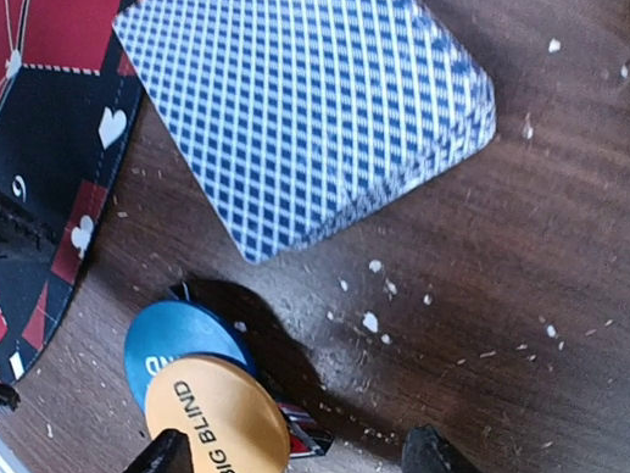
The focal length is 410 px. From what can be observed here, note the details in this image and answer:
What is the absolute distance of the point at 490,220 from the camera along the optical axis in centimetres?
10.0

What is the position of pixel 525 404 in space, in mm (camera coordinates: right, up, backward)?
(58, -46, -98)

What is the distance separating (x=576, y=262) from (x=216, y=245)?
10.3 centimetres

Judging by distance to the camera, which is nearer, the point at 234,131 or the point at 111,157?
the point at 234,131

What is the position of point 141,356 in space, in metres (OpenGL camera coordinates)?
(-0.054, -0.038, -0.119)

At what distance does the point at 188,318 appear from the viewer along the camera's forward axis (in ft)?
0.370

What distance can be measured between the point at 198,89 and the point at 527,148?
8.4 cm

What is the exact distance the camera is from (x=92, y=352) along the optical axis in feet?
0.480

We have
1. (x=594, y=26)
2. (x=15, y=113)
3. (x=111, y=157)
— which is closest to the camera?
(x=594, y=26)

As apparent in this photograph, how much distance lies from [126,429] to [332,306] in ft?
0.340

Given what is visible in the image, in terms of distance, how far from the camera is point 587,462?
9.1 cm

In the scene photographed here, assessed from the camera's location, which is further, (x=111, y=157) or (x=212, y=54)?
(x=111, y=157)

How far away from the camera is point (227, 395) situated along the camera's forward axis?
0.105 meters

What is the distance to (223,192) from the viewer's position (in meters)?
0.092

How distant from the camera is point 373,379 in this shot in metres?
0.111

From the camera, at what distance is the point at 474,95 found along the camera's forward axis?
74 millimetres

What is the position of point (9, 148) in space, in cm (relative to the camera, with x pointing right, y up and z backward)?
(-14.6, 4.2, -15.7)

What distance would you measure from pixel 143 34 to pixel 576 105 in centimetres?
11.8

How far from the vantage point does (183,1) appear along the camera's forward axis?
0.096 metres

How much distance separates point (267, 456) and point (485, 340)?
0.066 meters

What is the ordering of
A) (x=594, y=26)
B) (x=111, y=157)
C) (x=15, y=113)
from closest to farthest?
(x=594, y=26) → (x=111, y=157) → (x=15, y=113)

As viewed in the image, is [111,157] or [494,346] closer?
[494,346]

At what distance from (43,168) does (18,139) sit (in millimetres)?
28
